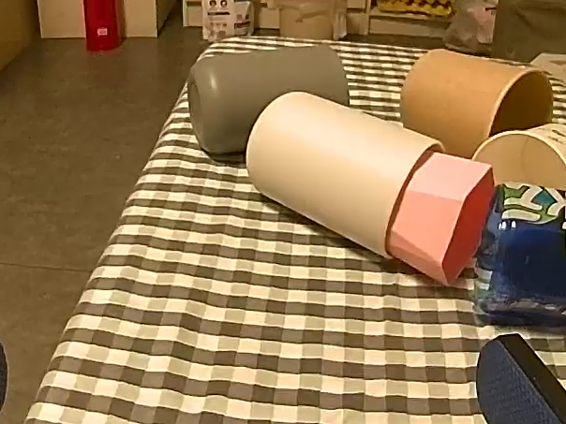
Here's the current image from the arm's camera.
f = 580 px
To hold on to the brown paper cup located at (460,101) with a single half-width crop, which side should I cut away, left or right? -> left
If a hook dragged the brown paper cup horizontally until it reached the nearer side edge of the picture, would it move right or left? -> right
